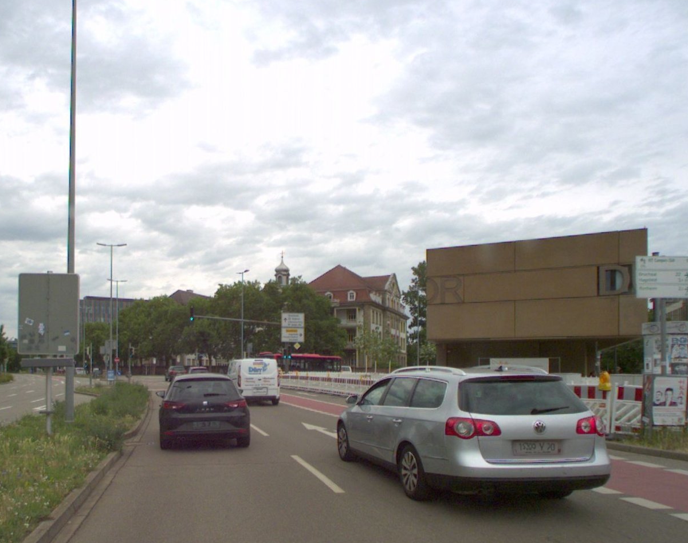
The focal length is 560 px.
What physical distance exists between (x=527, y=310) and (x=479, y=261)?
323cm

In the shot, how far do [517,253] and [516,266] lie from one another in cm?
59

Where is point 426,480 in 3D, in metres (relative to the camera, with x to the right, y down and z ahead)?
(0.82, 2.17, 5.97)

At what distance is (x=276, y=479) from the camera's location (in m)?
7.02

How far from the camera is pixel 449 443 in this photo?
562cm

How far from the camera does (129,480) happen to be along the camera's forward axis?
260 inches

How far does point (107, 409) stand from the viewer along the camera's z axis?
15166 millimetres

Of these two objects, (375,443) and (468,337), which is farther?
(468,337)

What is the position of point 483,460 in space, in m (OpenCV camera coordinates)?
(1.22, 1.72, 5.38)

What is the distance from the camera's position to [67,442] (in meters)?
8.16

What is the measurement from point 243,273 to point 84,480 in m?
58.2

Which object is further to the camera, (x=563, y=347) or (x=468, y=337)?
(x=563, y=347)

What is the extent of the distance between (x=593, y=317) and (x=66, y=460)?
26313mm

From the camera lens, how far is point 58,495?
4.97 meters

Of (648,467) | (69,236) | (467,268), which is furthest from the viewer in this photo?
(467,268)

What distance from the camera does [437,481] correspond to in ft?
19.1

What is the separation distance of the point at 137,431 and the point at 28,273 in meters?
4.74

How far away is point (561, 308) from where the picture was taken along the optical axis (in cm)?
2929

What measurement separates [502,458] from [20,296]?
29.7ft

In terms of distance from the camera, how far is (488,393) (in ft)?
18.5

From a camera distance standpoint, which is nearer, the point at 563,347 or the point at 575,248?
the point at 575,248

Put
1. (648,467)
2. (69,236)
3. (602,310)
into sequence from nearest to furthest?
(648,467) < (69,236) < (602,310)

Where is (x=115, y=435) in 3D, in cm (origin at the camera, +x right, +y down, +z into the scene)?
(-388, 273, 867)
